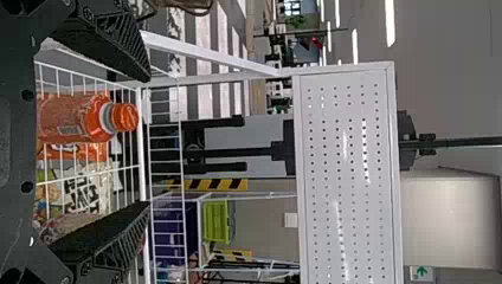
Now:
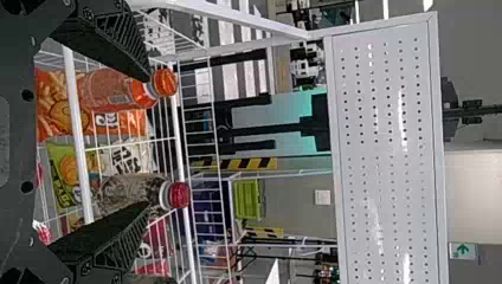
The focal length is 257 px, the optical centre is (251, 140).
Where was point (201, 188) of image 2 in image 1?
[169, 208]
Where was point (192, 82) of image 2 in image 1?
[165, 97]
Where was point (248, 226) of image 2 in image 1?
[215, 249]
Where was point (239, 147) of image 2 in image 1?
[210, 168]
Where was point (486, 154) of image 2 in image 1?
[440, 182]
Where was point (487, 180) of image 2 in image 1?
[441, 206]
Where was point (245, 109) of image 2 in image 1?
[218, 130]
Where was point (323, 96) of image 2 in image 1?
[293, 123]
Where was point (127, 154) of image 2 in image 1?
[84, 181]
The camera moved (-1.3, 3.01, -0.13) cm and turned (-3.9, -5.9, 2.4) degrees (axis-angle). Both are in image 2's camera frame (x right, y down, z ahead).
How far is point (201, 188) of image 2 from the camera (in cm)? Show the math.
Match in image 1: (169, 208)
Lens distortion: small
Without the rotation = (169, 208) rotated by (3.9, 5.9, -2.4) degrees = (201, 191)
Disparity in y = 191 − 188 = 3 px, too small to triangulate
Depth by eye ≈ 210.2 cm
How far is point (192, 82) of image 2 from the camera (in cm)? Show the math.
Match in image 1: (165, 97)
Lens distortion: small
Without the rotation = (165, 97) rotated by (3.9, 5.9, -2.4) degrees = (191, 83)
Disparity in x = 191 − 192 = -1 px, too small to triangulate
Depth by eye ≈ 227.1 cm
